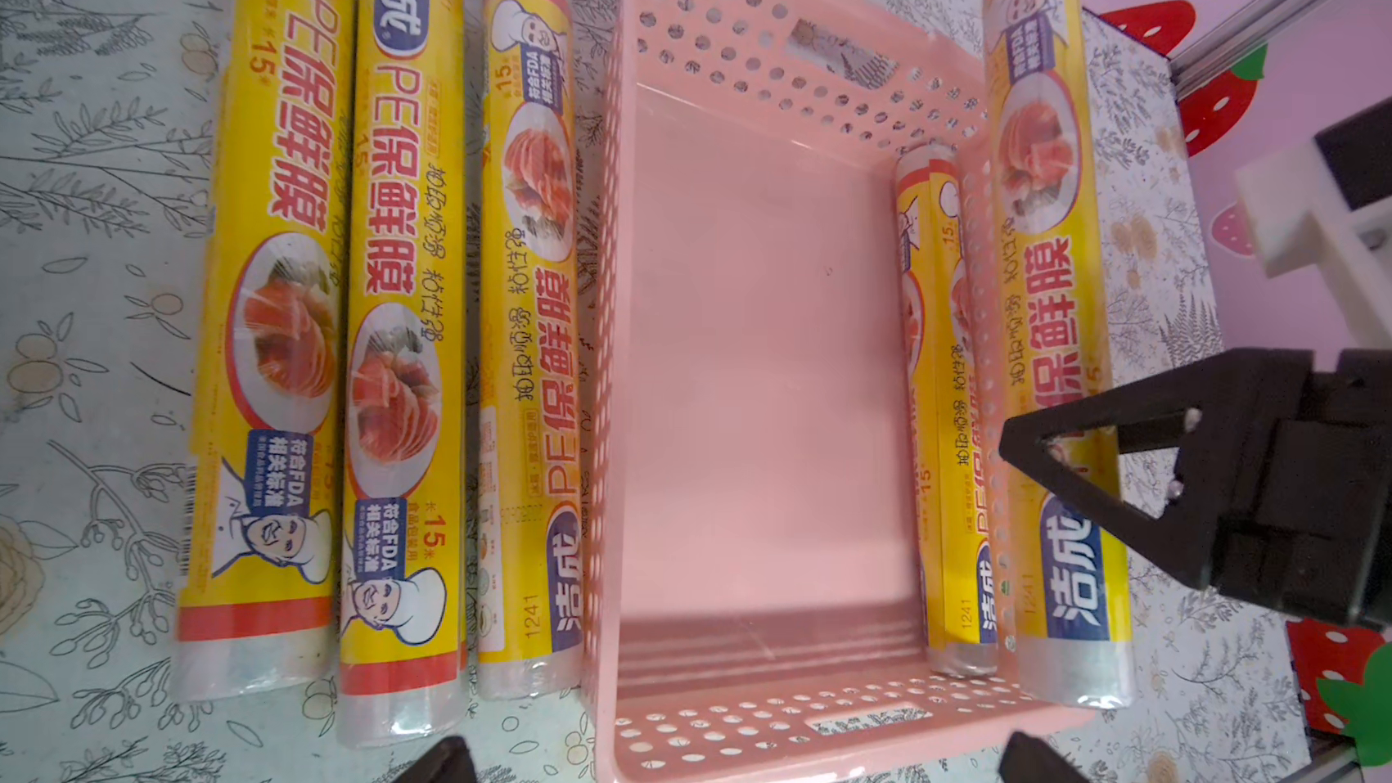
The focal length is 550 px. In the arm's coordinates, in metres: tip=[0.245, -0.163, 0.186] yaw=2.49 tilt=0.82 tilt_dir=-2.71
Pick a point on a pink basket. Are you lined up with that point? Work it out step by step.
Pink basket: pixel (759, 683)
Spot straight below the gripper: (622, 678)
Offset right in the picture ~ 0.090 m
Offset up in the picture ~ -0.019 m
Picture right, in the arm's axes = (cos(yaw), sin(yaw)) = (cos(2.49), sin(2.49)) = (-0.795, 0.606)
Picture up, in the arm's axes = (-sin(yaw), cos(yaw)) = (-0.606, -0.795)
Move = offset right * picture right + offset up * picture up = 0.090 * (-0.795, 0.606) + (-0.019) * (-0.606, -0.795) = (-0.060, 0.070) m
Target = tip + move = (0.245, -0.163) + (-0.060, 0.070) = (0.185, -0.093) m
Distance to move = sqrt((-0.060)**2 + 0.070**2) = 0.092 m
Lined up (within 0.02 m)? 0.092 >= 0.02, so no
